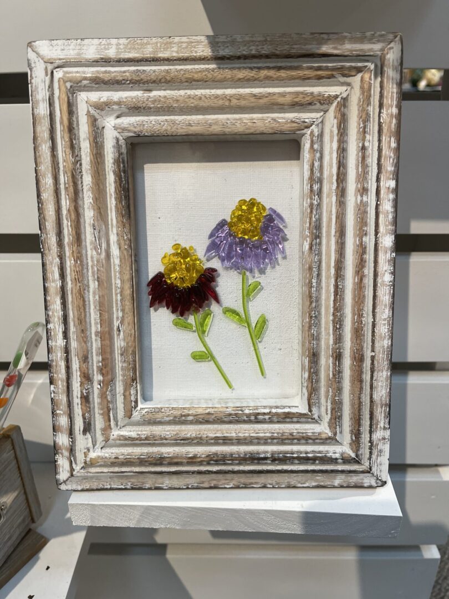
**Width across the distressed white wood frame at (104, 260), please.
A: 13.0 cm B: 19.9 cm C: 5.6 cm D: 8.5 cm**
B

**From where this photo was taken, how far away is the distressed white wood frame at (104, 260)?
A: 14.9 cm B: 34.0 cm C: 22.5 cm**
B

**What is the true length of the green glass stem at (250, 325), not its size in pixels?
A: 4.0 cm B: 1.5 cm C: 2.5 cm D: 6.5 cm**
D

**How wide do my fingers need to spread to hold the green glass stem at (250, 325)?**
0.3 cm

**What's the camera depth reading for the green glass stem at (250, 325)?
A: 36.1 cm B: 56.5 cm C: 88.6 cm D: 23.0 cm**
A

